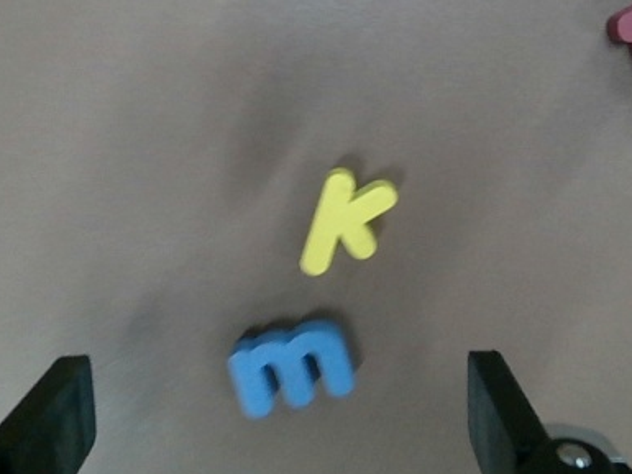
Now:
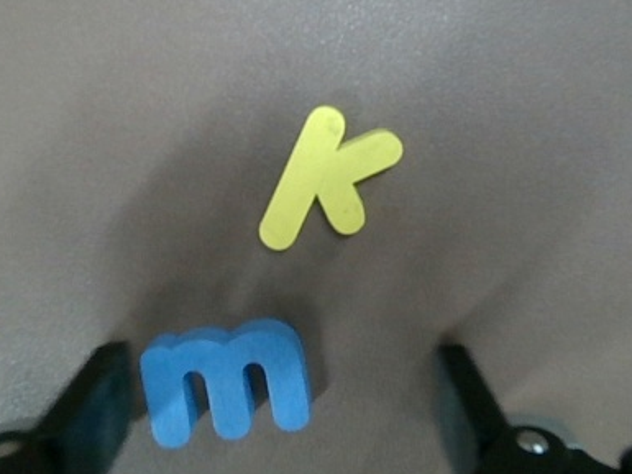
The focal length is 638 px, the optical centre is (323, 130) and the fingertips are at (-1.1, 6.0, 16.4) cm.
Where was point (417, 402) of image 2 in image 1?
[427, 367]
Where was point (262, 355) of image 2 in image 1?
[315, 347]
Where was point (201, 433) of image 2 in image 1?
[277, 405]
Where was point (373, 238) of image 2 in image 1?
[382, 258]
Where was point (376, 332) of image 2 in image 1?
[393, 322]
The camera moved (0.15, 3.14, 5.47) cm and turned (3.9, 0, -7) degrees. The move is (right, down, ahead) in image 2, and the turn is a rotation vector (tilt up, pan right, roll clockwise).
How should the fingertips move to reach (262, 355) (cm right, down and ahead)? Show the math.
Same point in image 1: (315, 347)
Lens distortion: small
Corrected for the turn = (315, 347) rotated by (-3.9, 0, 7) degrees = (285, 394)
Parallax in y = 394 − 355 = 39 px
Pixels from centre = 394 − 130 = 264 px
Depth = (focal length × move down − pixels from centre × move ahead) ÷ parallax = (638 × 3.14 − 264 × 5.47) ÷ 39 = (2003.32 − 1444.08) ÷ 39 = 559.24 ÷ 39 = 14.3 cm
Right of the camera = (x − centre x) × depth ÷ focal length = (262 − 323) × 14.3 ÷ 638 = -1.4 cm
Down from the camera = (y − centre y) × depth ÷ focal length = (355 − 130) × 14.3 ÷ 638 = 5.0 cm
From the fingertips = (right, down, depth) − fingertips = (-1.4, 5.0, 14.3) − (-1.1, 6.0, 16.4) = (-0.3, -1.0, -2.1) cm
Between the fingers? maybe
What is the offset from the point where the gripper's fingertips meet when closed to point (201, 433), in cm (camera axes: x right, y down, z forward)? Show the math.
Same point in image 1: (277, 405)
Lens distortion: small
Corrected for the turn = (277, 405) rotated by (-3.9, 0, 7) degrees = (239, 450)
Parallax in x = 239 − 201 = 38 px
Pixels from centre = 239 − 323 = -84 px
Depth = (focal length × move right − pixels from centre × move ahead) ÷ parallax = (638 × 0.15 − (-84) × 5.47) ÷ 38 = (95.7 − (-459.48)) ÷ 38 = 555.18 ÷ 38 = 14.6 cm
Right of the camera = (x − centre x) × depth ÷ focal length = (201 − 323) × 14.6 ÷ 638 = -2.8 cm
Down from the camera = (y − centre y) × depth ÷ focal length = (433 − 130) × 14.6 ÷ 638 = 6.9 cm
From the fingertips = (right, down, depth) − fingertips = (-2.8, 6.9, 14.6) − (-1.1, 6.0, 16.4) = (-1.7, 0.9, -1.8) cm
Between the fingers? yes
